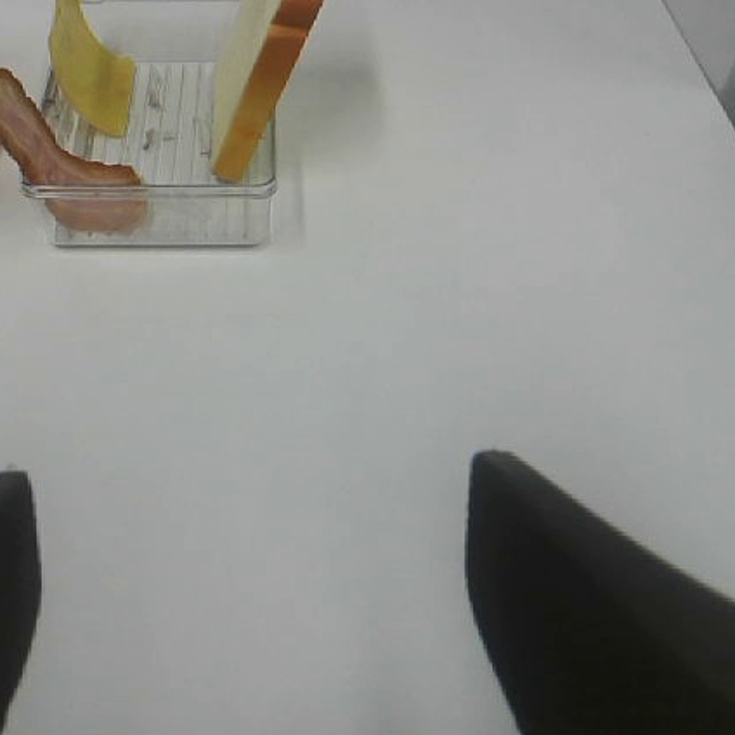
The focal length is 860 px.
Would pulling the bacon at pixel [18, 123] to the left bring it closer to the centre of the photo? no
Would tapping the bacon at pixel [18, 123] from the right move it closer to the middle of the image? no
